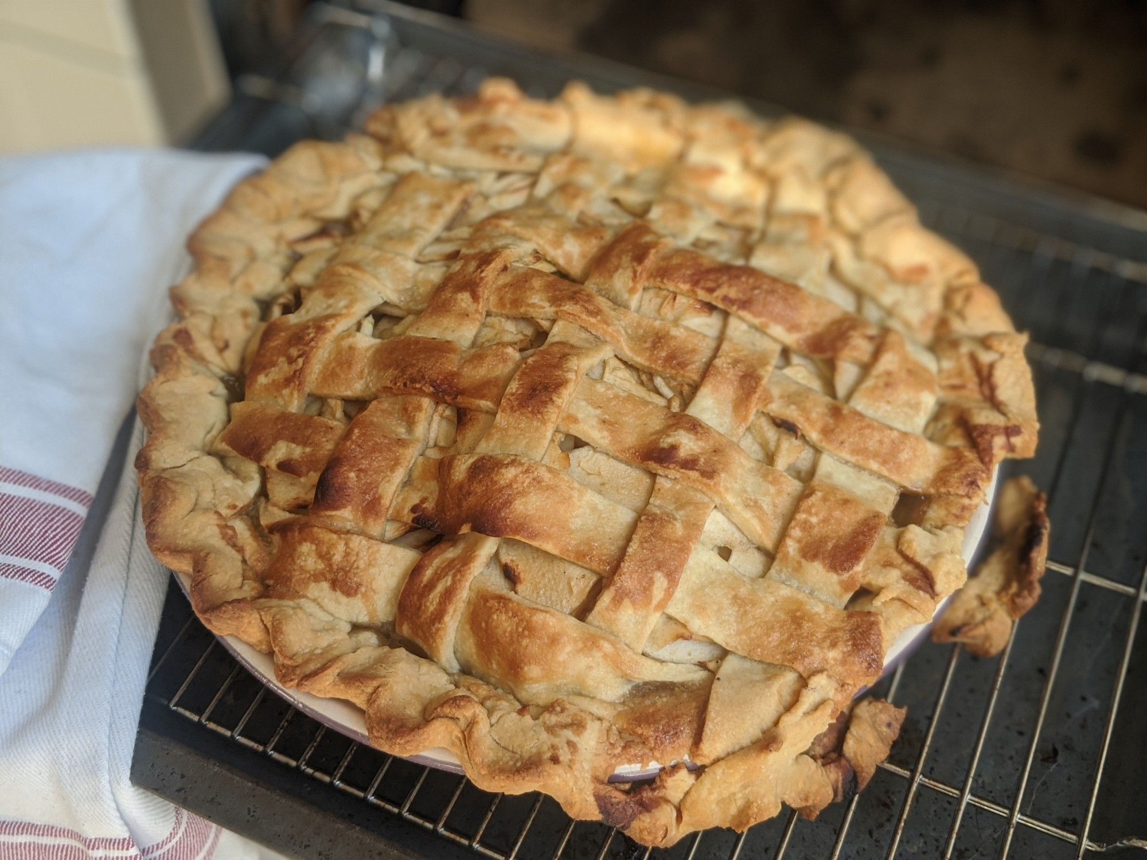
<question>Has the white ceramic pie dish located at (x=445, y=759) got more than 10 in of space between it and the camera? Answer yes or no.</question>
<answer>Yes.</answer>
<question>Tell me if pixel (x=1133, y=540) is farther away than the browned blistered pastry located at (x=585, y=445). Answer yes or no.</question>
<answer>Yes.</answer>
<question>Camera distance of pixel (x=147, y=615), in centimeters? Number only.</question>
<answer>51.8</answer>
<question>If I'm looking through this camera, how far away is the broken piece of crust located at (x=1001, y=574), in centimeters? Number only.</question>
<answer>53.1</answer>
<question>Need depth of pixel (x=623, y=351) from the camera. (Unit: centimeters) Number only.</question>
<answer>50.0</answer>
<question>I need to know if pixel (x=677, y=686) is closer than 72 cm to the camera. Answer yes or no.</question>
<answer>Yes.</answer>
